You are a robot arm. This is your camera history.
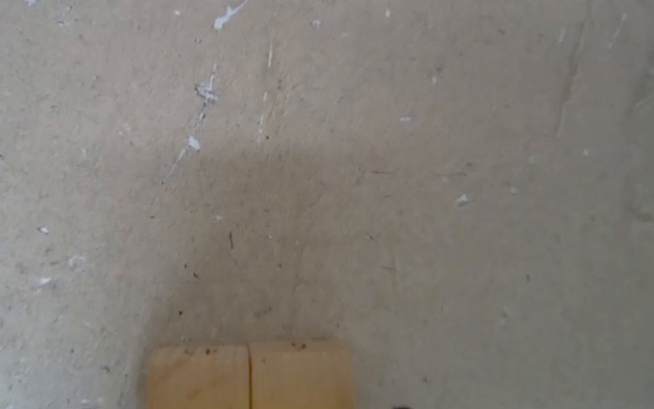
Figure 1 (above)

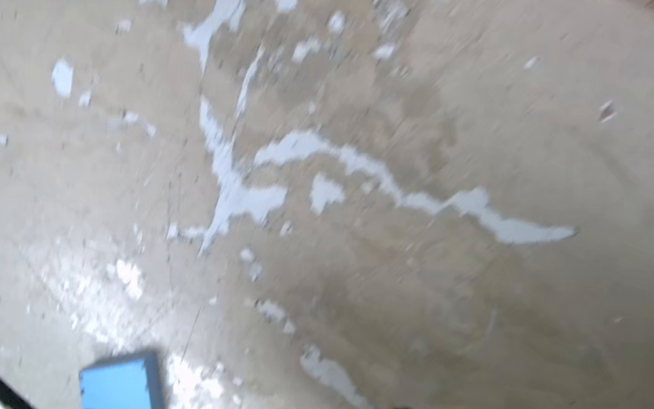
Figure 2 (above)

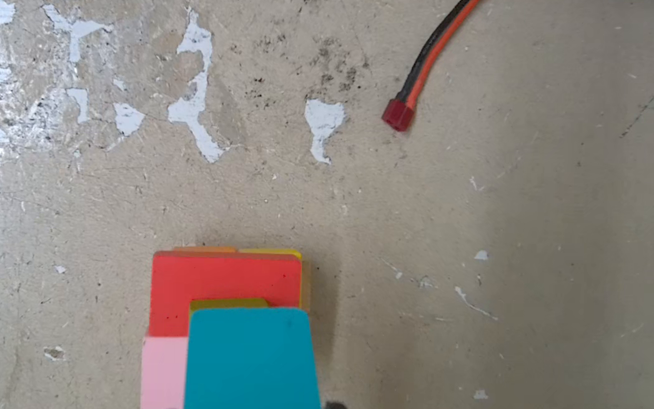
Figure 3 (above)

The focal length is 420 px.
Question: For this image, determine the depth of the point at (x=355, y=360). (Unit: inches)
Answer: about 9.1 inches

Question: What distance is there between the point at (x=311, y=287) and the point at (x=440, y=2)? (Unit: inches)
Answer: about 6.1 inches

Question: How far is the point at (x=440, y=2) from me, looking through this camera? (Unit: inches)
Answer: about 9.3 inches

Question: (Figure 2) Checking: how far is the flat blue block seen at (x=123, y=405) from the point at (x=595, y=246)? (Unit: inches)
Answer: about 8.4 inches

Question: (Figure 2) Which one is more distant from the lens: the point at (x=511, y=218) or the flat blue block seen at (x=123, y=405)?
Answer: the point at (x=511, y=218)

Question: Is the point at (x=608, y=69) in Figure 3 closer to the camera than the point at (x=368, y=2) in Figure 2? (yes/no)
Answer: no

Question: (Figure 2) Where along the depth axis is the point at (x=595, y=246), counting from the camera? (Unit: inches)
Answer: about 8.2 inches

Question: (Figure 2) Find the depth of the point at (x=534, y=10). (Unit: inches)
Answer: about 8.5 inches

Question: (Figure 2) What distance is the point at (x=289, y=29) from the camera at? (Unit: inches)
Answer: about 8.0 inches

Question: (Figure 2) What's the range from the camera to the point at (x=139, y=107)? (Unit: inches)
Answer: about 7.6 inches

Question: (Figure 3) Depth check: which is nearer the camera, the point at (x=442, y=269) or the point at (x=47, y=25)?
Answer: the point at (x=47, y=25)

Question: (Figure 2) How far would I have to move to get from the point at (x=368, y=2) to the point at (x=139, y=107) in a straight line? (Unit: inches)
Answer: about 4.8 inches

